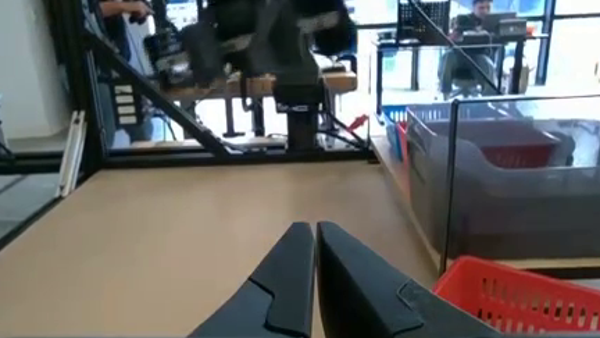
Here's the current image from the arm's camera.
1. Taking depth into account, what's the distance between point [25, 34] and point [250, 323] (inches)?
I get 144.8 inches.
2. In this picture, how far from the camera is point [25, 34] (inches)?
I'd say 120.8 inches.
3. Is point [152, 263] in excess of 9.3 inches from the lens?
Yes.
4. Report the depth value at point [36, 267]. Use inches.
Estimated at 18.4 inches.
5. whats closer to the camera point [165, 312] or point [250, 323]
Point [250, 323] is closer to the camera.
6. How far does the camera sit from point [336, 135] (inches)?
29.9 inches.
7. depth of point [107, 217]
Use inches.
Its depth is about 22.7 inches.
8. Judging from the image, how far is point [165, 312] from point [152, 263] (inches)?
I'd say 3.5 inches.
